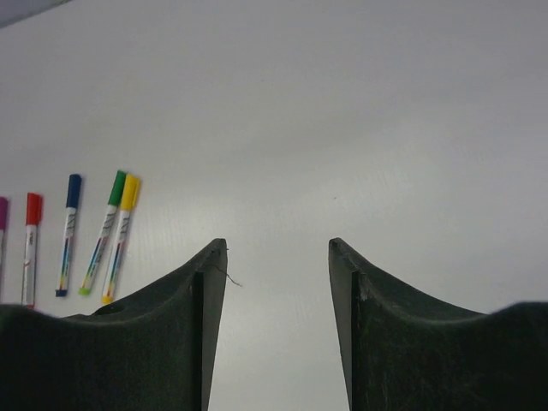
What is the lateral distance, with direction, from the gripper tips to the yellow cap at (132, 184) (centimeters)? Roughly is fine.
left by 16
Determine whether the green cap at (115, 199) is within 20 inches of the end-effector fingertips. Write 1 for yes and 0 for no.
1
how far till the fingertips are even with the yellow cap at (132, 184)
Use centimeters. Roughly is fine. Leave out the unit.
18
